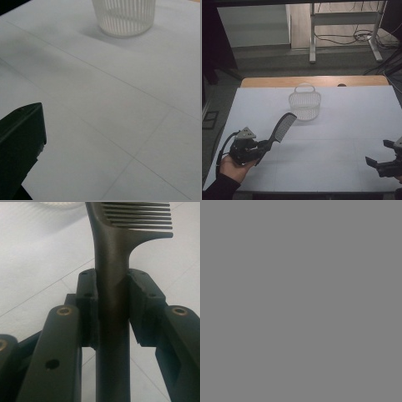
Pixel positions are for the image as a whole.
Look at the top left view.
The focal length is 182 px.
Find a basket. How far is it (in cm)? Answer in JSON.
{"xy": [124, 16], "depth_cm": 33.6}
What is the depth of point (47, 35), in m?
0.420
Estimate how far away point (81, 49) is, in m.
0.370
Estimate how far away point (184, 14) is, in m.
0.403
